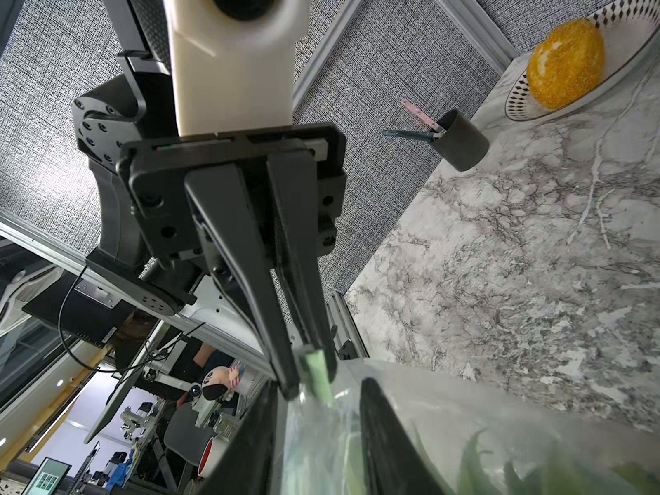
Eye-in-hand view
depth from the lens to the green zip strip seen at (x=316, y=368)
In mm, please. Close to 92mm.
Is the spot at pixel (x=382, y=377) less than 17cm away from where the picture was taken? Nope.
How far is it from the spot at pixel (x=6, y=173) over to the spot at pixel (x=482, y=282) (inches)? That's roughly 41.0in.
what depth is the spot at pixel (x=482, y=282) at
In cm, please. I'd say 43.5cm.
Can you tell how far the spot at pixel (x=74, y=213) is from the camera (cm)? 67.5cm.
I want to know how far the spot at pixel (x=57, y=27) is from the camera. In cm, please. I'd say 56.8cm.
